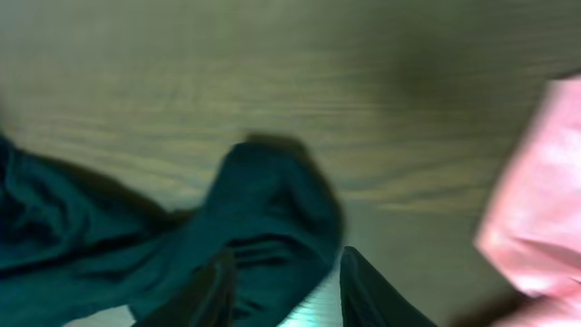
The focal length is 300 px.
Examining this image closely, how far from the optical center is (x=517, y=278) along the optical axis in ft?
0.728

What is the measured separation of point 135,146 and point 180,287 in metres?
0.140

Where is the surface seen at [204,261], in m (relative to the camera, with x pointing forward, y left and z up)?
(0.262, 0.074, -0.088)

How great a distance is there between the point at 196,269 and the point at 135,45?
8.73 inches

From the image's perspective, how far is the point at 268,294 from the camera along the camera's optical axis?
25.1 centimetres

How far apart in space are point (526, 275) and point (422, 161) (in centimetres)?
11.3

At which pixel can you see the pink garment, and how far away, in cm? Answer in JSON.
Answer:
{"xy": [545, 200], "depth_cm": 22.9}

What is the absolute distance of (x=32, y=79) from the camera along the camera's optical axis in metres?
0.302

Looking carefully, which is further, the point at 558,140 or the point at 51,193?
the point at 51,193

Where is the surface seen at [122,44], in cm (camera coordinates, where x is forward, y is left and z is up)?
(28.8, 16.4, 11.7)

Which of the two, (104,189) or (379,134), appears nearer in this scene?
(379,134)

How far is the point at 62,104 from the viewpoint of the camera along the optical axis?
0.297m

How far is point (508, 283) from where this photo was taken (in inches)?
9.32

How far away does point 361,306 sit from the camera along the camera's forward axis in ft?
0.231

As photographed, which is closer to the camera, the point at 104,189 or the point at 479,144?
the point at 479,144

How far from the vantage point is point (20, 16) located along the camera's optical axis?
1.001 ft

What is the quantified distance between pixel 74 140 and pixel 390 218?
313mm

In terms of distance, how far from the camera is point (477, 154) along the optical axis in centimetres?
24.2
